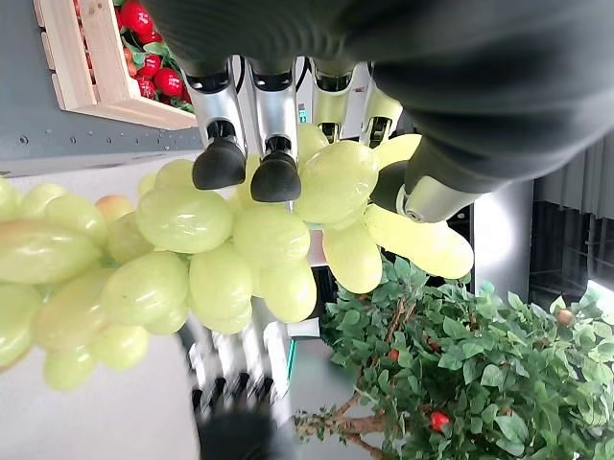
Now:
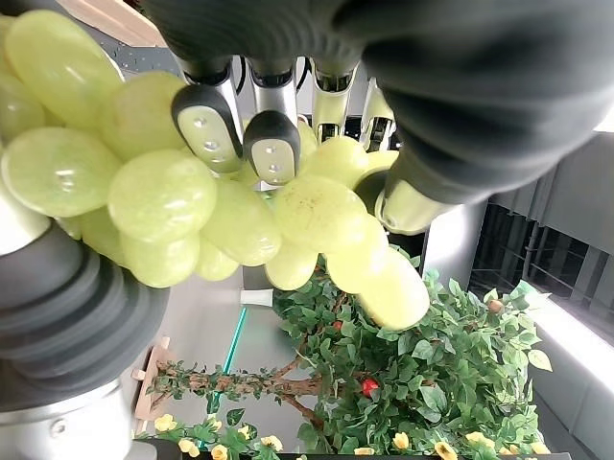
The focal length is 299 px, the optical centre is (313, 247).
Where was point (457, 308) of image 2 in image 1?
[521, 323]
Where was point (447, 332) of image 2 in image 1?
[515, 352]
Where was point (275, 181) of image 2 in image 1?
moved
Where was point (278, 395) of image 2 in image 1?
[342, 435]
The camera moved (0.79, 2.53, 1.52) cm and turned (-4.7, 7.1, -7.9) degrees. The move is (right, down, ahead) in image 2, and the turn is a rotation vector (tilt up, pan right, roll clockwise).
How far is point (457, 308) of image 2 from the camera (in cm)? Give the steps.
In image 1: (521, 323)
Lens distortion: small
Without the rotation = (521, 323) rotated by (4.7, -7.1, 7.9) degrees = (458, 316)
Disparity in y = 316 - 308 = 8 px, too small to triangulate
Estimated depth ~ 79.3 cm
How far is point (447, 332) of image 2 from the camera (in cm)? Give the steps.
In image 1: (515, 352)
Lens distortion: small
Without the rotation = (515, 352) rotated by (4.7, -7.1, 7.9) degrees = (448, 341)
Disparity in y = 341 - 332 = 9 px, too small to triangulate
Estimated depth ~ 64.7 cm
